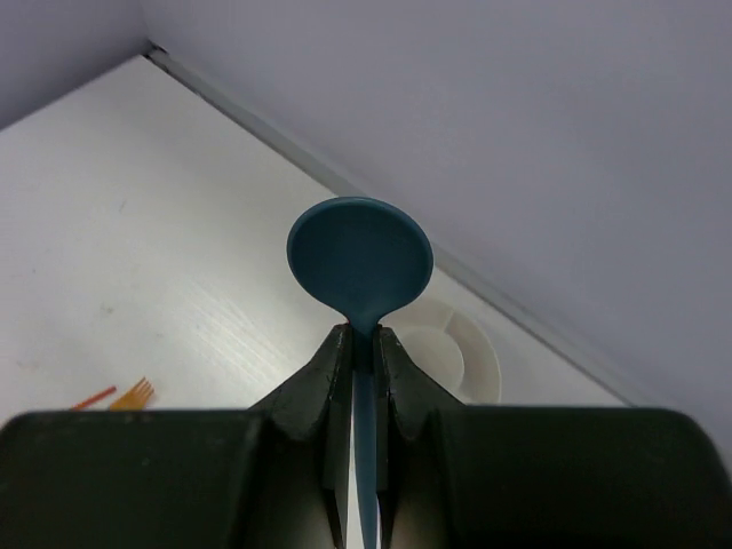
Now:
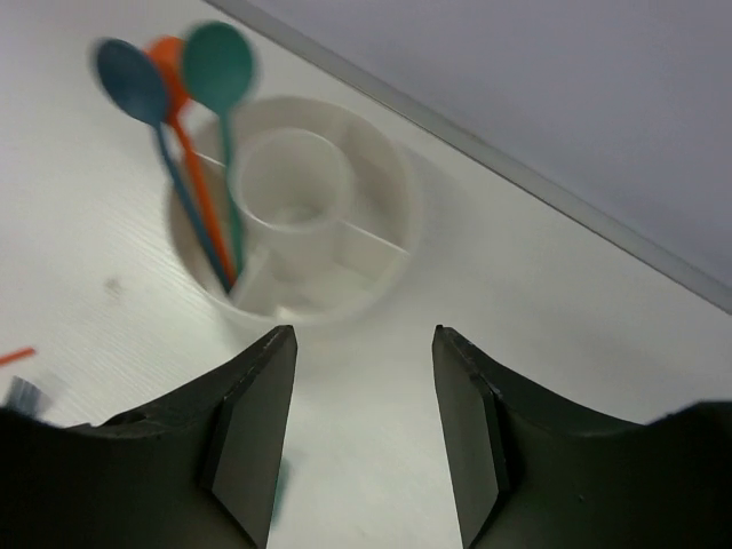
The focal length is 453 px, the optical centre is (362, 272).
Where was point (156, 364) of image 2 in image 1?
hidden
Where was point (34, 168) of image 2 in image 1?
[187, 306]
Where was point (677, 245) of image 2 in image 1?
[647, 386]
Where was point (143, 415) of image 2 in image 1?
on the gripper
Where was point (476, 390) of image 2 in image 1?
on the gripper
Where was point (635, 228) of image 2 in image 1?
[617, 370]
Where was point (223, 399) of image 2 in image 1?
on the gripper
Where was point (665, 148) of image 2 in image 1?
[635, 324]
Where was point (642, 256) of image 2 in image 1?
[622, 392]
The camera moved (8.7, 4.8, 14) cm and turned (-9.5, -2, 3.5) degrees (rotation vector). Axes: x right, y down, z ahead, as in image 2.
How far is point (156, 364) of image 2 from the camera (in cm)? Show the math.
Match in image 1: hidden, so can't triangulate
Depth by eye: about 31.2 cm
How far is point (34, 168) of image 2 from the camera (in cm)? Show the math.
Match in image 1: (187, 306)
Lens distortion: small
Corrected for the turn = (187, 306) rotated by (9.5, 2, -3.5) degrees = (205, 241)
Parallax in x = 205 - 34 = 171 px
Pixels from centre = 205 - 362 = -157 px
Depth = (focal length * move right - pixels from centre * move ahead) / parallax = (453 * 8.7 - (-157) * 14) / 171 = (3941.1 - (-2198)) / 171 = 6139.1 / 171 = 35.9 cm
